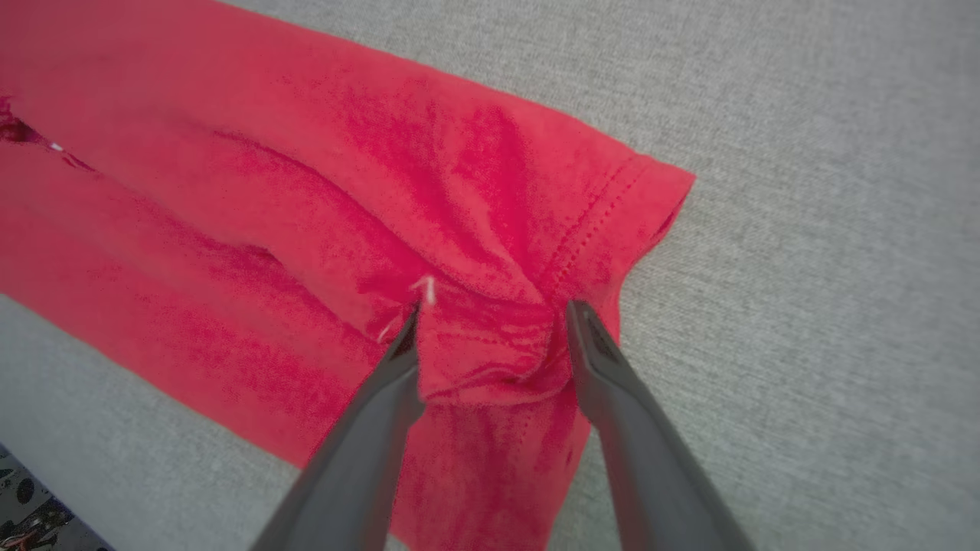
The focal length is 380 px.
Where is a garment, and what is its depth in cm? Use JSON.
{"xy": [270, 184], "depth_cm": 13.0}
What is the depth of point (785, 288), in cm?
10.7
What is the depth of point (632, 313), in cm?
11.2
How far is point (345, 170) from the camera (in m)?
0.12
